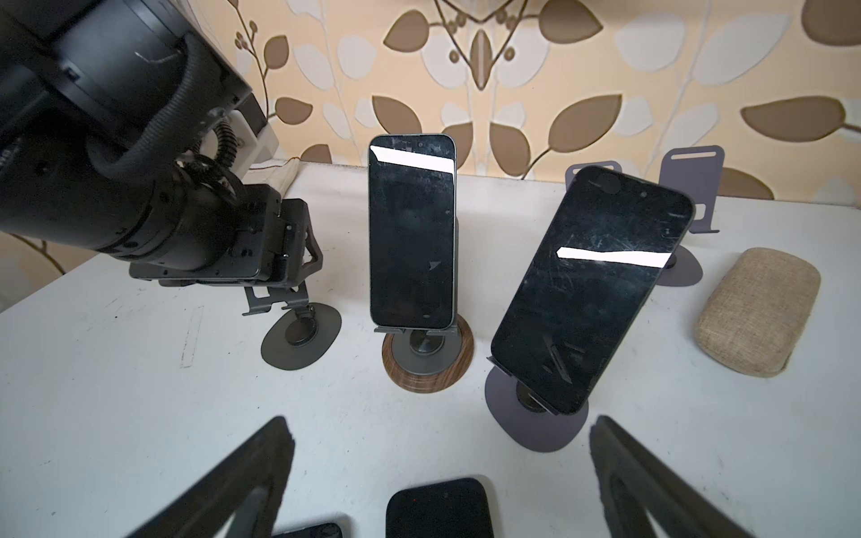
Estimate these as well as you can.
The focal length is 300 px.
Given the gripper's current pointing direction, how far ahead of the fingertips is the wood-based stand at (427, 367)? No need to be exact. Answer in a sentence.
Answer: The wood-based stand at (427, 367) lies ahead of the gripper tips, along the gripper axis, by 15 centimetres.
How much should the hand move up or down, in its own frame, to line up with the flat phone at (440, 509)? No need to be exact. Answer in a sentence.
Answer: In the end effector's frame, the vertical correction needed to align with the flat phone at (440, 509) is 15 centimetres down.
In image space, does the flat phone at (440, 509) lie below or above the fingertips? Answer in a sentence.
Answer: The flat phone at (440, 509) appears below the fingertips in the camera image.
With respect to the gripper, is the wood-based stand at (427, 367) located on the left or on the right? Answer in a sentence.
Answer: To center on the wood-based stand at (427, 367), the arm must translate left.
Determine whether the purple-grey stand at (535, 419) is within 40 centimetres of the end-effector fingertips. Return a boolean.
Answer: true
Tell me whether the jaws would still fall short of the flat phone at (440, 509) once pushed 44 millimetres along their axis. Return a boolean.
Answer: true
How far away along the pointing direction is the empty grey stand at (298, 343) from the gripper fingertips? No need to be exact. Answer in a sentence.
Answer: Only counting the approach direction, the empty grey stand at (298, 343) is forward of the fingertip plane by 20 centimetres.
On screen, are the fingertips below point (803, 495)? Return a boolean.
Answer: False.
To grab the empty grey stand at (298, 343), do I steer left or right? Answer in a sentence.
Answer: Aligning the TCP with the empty grey stand at (298, 343) requires a shift to the left.
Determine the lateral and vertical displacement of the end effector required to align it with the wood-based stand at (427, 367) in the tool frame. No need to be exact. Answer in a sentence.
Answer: The sideways and vertical offset from the gripper's axis to the wood-based stand at (427, 367) is 1 centimetre left and 12 centimetres down.
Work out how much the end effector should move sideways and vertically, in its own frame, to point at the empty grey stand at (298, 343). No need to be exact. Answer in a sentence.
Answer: To center the empty grey stand at (298, 343) on the tool axis, the gripper moves 15 centimetres left and 13 centimetres down.
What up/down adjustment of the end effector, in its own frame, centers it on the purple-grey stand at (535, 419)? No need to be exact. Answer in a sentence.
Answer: The up/down offset of the purple-grey stand at (535, 419) from the tool axis, in gripper coordinates, is 13 centimetres down.
